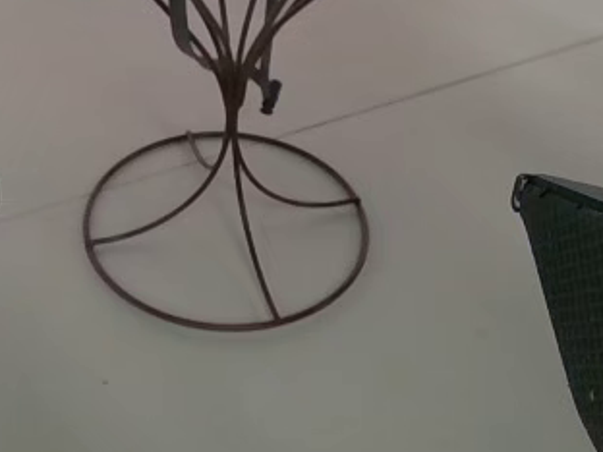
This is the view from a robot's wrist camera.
<question>Compute the depth of the surface at (600, 310) in camera coordinates. Measure in cm. Just the number.</question>
<answer>9.1</answer>
<question>Along the viewing direction, how far away is the surface at (578, 371)? Measure in cm. Just the number.</question>
<answer>9.7</answer>
<question>How much distance separates the camera from the surface at (308, 163)? Measure in cm. Just the number.</question>
<answer>43.6</answer>
<question>How much distance separates the camera from the surface at (288, 311)? Measure in cm. Just the number.</question>
<answer>35.8</answer>
<question>What's the 3D distance the surface at (296, 230) to the surface at (308, 163)? Measure in cm. Just the number.</question>
<answer>5.4</answer>
<question>Please compute the straight-line distance between the surface at (66, 205) and the surface at (600, 310). Measure in cm. Just the number.</question>
<answer>34.5</answer>
<question>how far apart the surface at (142, 178) and the surface at (578, 371)
Measure in cm. Just the number.</question>
<answer>34.3</answer>
<question>Find out if the surface at (66, 205) is farther than 67 cm from the camera</question>
<answer>Nope</answer>
